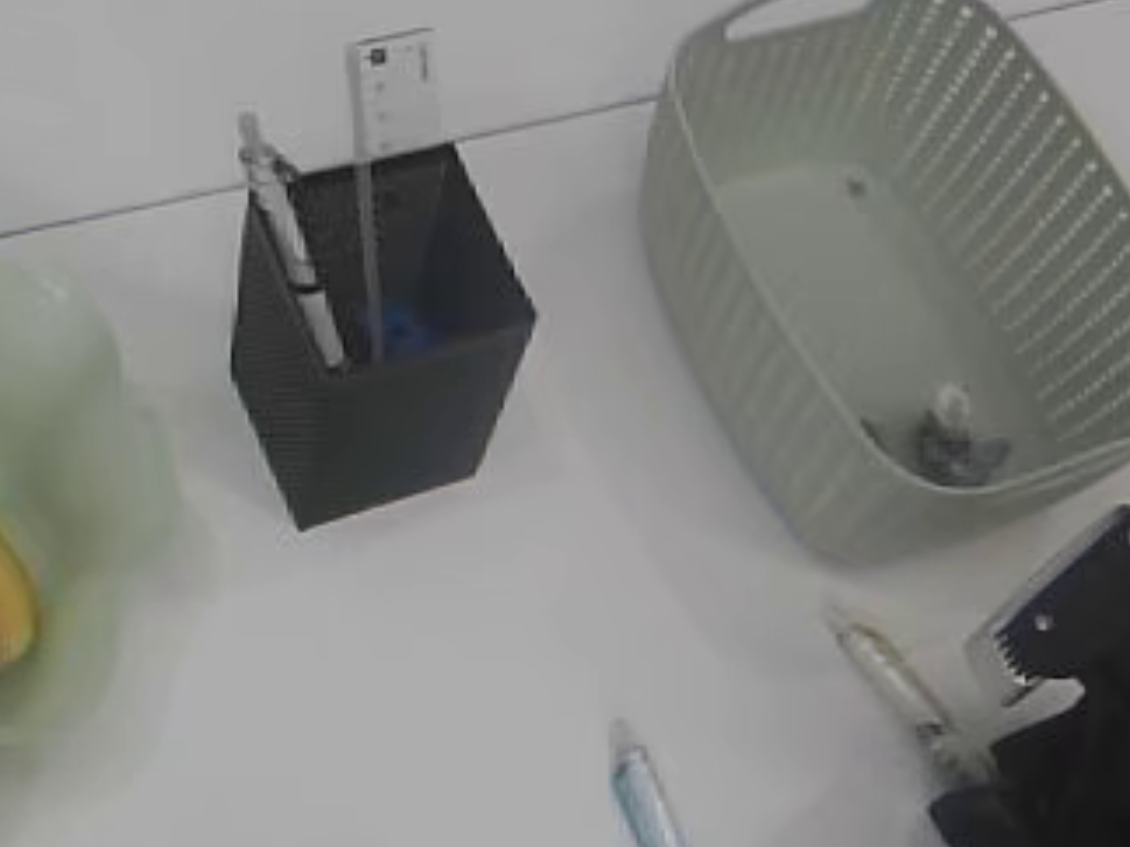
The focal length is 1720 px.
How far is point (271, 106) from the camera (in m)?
0.70
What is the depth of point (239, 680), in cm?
59.4
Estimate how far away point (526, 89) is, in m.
0.74
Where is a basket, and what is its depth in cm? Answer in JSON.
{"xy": [886, 218], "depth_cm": 74.4}
